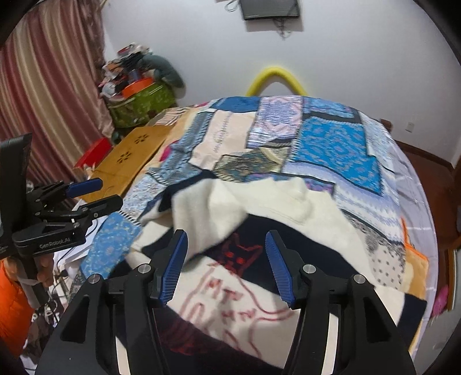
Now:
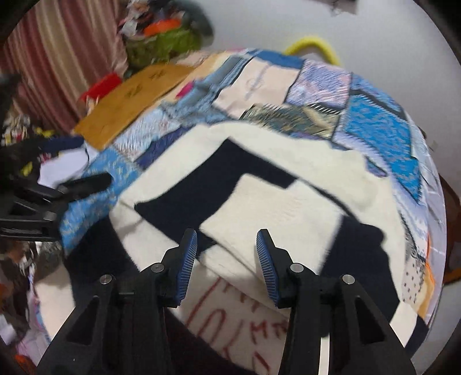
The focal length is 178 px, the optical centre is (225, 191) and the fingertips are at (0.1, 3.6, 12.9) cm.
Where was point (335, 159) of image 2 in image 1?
[277, 190]
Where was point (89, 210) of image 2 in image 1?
[108, 259]
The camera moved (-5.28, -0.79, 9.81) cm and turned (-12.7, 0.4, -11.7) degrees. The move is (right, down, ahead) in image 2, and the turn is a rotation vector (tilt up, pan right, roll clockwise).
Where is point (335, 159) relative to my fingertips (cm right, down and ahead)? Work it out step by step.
Same point in image 1: (277, 190)
Lens distortion: too large to triangulate
Depth ≈ 19.8 cm
Right of the camera ≈ 14.4 cm
Down from the camera ≈ -4.3 cm
Offset = (right, down, depth) − fingertips = (14.4, -4.3, 19.8) − (0.1, 3.6, 12.9) = (14.3, -7.9, 6.9) cm
Is that point where the fingertips would close? no
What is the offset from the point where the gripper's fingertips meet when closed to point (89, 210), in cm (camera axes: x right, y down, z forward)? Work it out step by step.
Same point in image 1: (108, 259)
Lens distortion: too large to triangulate
Depth ≈ 24.7 cm
Right of the camera ≈ -24.2 cm
Down from the camera ≈ 3.3 cm
Offset = (right, down, depth) − fingertips = (-24.2, 3.3, 24.7) − (0.1, 3.6, 12.9) = (-24.3, -0.3, 11.8) cm
Is that point where the fingertips would close? no
